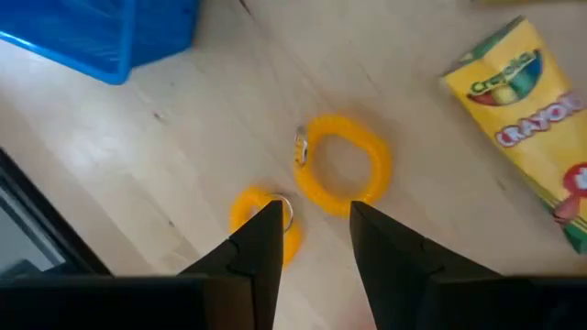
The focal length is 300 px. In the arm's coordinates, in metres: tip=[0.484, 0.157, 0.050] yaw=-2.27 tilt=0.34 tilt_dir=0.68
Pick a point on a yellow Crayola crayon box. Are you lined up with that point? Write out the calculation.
Yellow Crayola crayon box: pixel (531, 109)
Spot straight below the gripper: (345, 170)
Error right in the image ≈ 0.070 m
Error up in the image ≈ 0.038 m
Image right, in the arm's axes = (cos(yaw), sin(yaw)) = (cos(-2.27), sin(-2.27)) = (-0.644, -0.765)
Image up, in the arm's axes = (-sin(yaw), cos(yaw)) = (0.765, -0.644)
Move = error right × image right + error up × image up = 0.070 × (-0.644, -0.765) + 0.038 × (0.765, -0.644) = (-0.016, -0.078) m
New position = tip + move = (0.484, 0.157) + (-0.016, -0.078) = (0.468, 0.079) m
Length of the move = √((-0.016)² + (-0.078)²) = 0.080 m
Lined up (within 0.02 m)? 0.080 ≥ 0.02, so no
